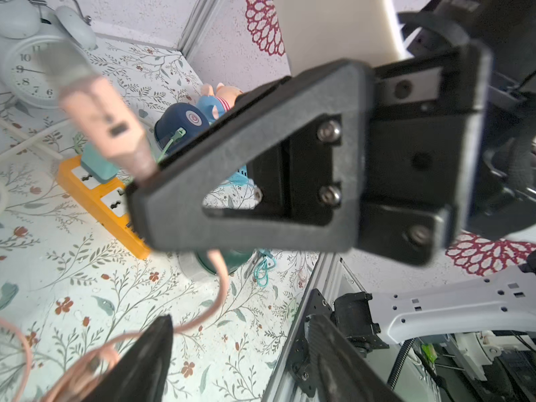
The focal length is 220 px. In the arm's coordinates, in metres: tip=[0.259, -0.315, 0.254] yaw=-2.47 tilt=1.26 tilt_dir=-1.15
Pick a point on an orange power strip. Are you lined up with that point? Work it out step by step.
Orange power strip: pixel (102, 198)
Spot straight below the gripper: (108, 372)
Gap right in the picture ≈ -0.076 m
Gap up in the picture ≈ 0.169 m
Picture right, in the arm's axes = (cos(yaw), sin(yaw)) = (cos(-2.47), sin(-2.47)) = (-0.783, -0.622)
Picture up, in the arm's axes = (-sin(yaw), cos(yaw)) = (0.622, -0.783)
Move = gap right × picture right + gap up × picture up = -0.076 × (-0.783, -0.622) + 0.169 × (0.622, -0.783) = (0.165, -0.085) m
New position = tip + move = (0.259, -0.315) + (0.165, -0.085) = (0.424, -0.400) m
Distance to move = √(0.165² + (-0.085)²) = 0.186 m
Lined up (within 0.02 m)? 0.186 ≥ 0.02, so no
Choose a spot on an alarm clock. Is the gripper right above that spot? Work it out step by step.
Alarm clock: pixel (17, 28)
Spot straight below the gripper: (108, 372)
Gap right in the picture ≈ -0.210 m
Gap up in the picture ≈ 0.254 m
Picture right, in the arm's axes = (cos(yaw), sin(yaw)) = (cos(-2.47), sin(-2.47)) = (-0.783, -0.622)
Picture up, in the arm's axes = (-sin(yaw), cos(yaw)) = (0.622, -0.783)
Move = gap right × picture right + gap up × picture up = -0.210 × (-0.783, -0.622) + 0.254 × (0.622, -0.783) = (0.322, -0.068) m
New position = tip + move = (0.259, -0.315) + (0.322, -0.068) = (0.581, -0.383) m
Distance to move = √(0.322² + (-0.068)²) = 0.329 m
Lined up (within 0.02 m)? 0.329 ≥ 0.02, so no
